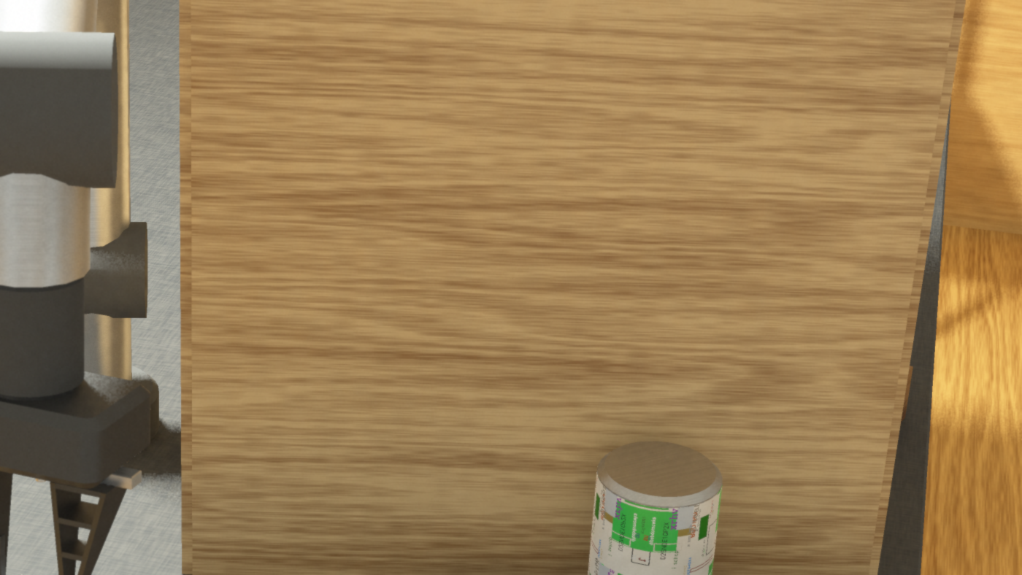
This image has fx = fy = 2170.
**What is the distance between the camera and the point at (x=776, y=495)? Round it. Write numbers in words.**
one hundred thirty-four centimetres

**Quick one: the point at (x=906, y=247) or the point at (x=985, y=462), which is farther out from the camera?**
the point at (x=985, y=462)

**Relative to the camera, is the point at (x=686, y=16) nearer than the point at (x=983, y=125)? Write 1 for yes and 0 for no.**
1

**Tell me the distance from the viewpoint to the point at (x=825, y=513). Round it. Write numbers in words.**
one hundred thirty-five centimetres

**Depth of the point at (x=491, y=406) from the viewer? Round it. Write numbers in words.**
one hundred thirty centimetres

